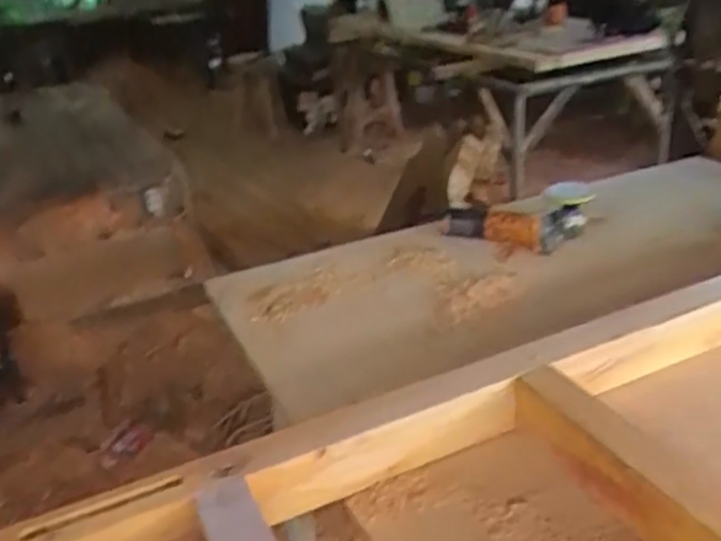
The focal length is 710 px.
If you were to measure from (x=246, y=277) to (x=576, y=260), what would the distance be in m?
0.558

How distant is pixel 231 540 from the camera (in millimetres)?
637

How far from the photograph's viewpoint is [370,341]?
1.027 m

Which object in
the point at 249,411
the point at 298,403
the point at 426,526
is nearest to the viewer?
the point at 426,526

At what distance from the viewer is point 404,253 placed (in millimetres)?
1286

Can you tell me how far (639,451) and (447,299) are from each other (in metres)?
0.427

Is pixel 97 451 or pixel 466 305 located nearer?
pixel 466 305

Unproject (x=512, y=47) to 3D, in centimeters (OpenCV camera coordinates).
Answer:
(57.7, -84.8, 268.2)

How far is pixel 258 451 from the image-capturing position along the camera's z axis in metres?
0.701

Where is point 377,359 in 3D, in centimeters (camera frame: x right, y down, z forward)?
(2.4, 12.7, 100.4)

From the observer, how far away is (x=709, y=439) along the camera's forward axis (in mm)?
777

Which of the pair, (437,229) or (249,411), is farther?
(249,411)

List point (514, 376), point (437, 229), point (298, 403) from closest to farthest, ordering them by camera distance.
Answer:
1. point (514, 376)
2. point (298, 403)
3. point (437, 229)

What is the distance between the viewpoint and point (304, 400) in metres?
1.016

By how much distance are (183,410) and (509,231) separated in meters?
1.385

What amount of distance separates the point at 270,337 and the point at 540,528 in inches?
20.50

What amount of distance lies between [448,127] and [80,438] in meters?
1.706

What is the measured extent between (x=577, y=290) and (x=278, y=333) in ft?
1.697

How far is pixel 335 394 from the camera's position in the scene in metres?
1.006

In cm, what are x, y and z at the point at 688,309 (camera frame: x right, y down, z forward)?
(43.5, 5.1, 93.7)

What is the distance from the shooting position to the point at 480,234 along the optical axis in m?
1.250

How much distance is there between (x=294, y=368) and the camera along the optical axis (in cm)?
104.7

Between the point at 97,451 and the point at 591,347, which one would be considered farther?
the point at 97,451
